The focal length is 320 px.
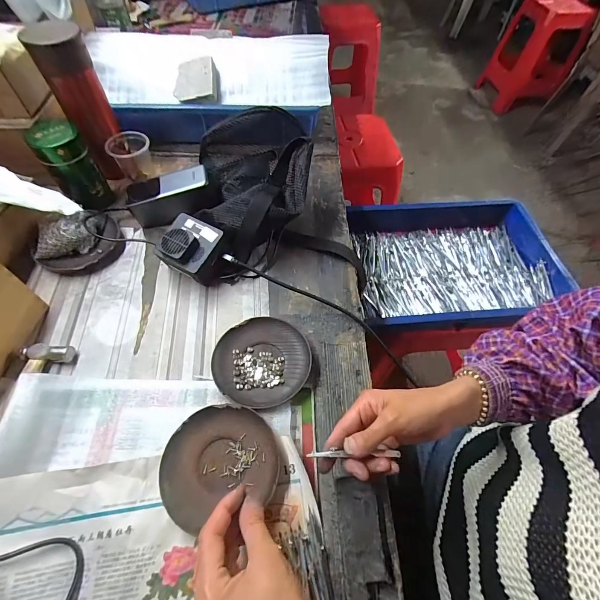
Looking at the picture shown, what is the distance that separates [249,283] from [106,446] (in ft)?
0.846

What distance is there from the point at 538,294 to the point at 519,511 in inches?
18.52

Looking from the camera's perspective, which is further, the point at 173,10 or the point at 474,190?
the point at 474,190

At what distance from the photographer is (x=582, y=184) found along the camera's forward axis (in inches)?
63.20

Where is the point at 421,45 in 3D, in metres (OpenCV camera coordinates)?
(0.852, -1.785, 2.247)

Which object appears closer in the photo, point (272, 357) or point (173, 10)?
point (272, 357)

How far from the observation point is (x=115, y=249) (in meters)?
0.476

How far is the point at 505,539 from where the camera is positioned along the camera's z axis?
0.283 m

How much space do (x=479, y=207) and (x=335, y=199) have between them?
14.26 inches

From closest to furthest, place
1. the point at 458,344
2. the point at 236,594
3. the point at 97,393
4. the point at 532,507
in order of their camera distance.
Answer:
the point at 236,594 < the point at 532,507 < the point at 97,393 < the point at 458,344

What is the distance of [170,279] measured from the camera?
47.0 centimetres

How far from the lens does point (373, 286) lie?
608mm

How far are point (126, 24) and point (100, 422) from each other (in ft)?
3.255

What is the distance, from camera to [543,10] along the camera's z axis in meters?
1.544

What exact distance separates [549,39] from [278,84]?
195.3 centimetres

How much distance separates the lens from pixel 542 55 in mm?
1693

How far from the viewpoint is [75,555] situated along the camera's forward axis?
0.293m

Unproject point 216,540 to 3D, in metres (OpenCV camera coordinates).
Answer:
(-0.063, 0.181, 0.241)

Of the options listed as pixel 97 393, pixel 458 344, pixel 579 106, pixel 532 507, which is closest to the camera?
pixel 532 507

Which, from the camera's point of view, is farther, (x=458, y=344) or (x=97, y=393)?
(x=458, y=344)

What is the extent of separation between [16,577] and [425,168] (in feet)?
6.198

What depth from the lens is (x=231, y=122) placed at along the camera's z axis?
48.8 centimetres

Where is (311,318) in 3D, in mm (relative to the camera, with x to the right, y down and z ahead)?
(16, 25, 439)
